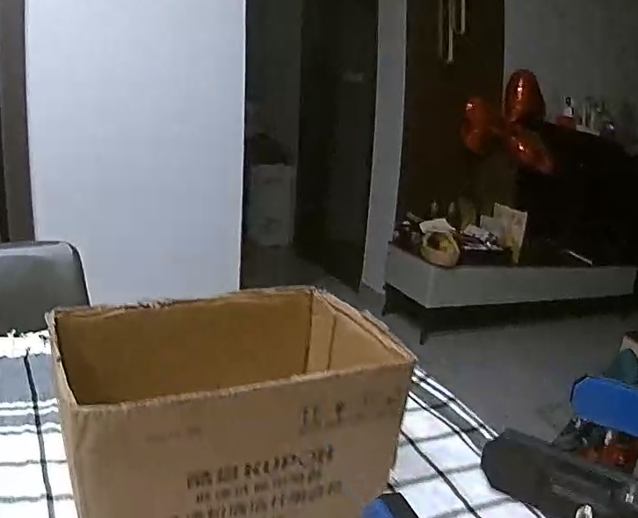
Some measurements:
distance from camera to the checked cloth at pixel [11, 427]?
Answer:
17.9 in.
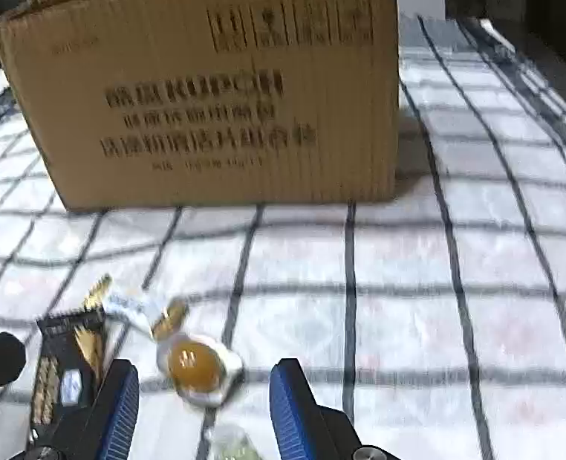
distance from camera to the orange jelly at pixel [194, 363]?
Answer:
7.8 in.
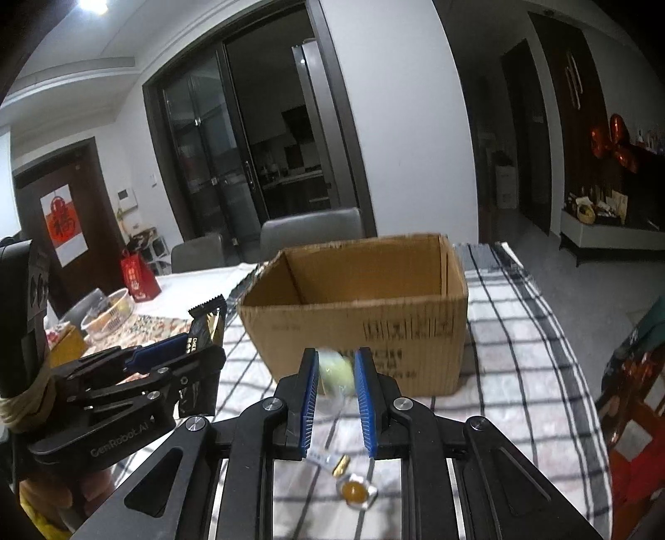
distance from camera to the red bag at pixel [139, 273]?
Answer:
29.4 in.
